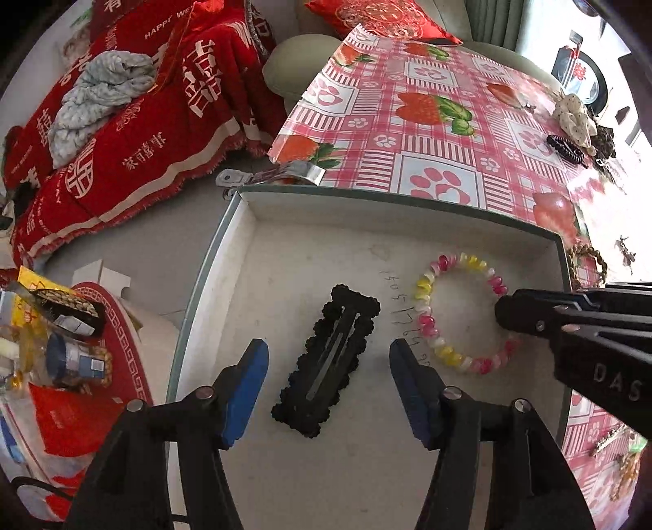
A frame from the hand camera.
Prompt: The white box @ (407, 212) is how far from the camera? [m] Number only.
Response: 0.135

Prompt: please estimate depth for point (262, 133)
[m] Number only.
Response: 0.729

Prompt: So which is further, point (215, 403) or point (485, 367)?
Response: point (485, 367)

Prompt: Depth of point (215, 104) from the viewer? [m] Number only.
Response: 0.587

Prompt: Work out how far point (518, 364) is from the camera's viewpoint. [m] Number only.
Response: 0.113

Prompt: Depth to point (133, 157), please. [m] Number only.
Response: 0.648

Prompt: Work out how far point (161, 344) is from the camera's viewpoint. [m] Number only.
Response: 0.462

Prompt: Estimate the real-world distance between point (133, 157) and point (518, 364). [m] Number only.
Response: 1.120

